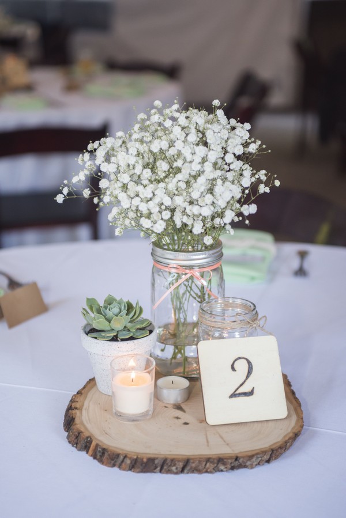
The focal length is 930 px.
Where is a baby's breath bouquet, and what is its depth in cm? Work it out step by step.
Position in the image: (176, 188)
Edges: (169, 107), (183, 372)
Apparent size = sqrt((183 - 169)^2 + (372 - 107)^2) = 265 px
True size: about 32.0 cm
Depth = focal length * true size / apparent size = 930 * 32.0 / 265 = 112.3 cm
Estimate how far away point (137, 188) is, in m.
1.093
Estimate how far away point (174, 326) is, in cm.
120.7
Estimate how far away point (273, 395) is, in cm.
110.7
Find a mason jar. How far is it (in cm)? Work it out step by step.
Position in the image: (182, 304)
Edges: (170, 374), (191, 250)
Apparent size = sqrt((191 - 170)^2 + (374 - 250)^2) = 126 px
True size: about 16.3 cm
Depth = focal length * true size / apparent size = 930 * 16.3 / 126 = 120.3 cm
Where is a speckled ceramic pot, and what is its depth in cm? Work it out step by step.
Position in the image: (110, 352)
Edges: (91, 363), (155, 336)
Apparent size = sqrt((155 - 91)^2 + (363 - 336)^2) = 69 px
True size: about 8.5 cm
Depth = focal length * true size / apparent size = 930 * 8.5 / 69 = 114.6 cm
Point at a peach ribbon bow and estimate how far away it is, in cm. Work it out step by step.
Position in the image: (185, 276)
Edges: (153, 306), (220, 264)
Apparent size = sqrt((220 - 153)^2 + (306 - 264)^2) = 79 px
True size: about 9.9 cm
Depth = focal length * true size / apparent size = 930 * 9.9 / 79 = 116.5 cm
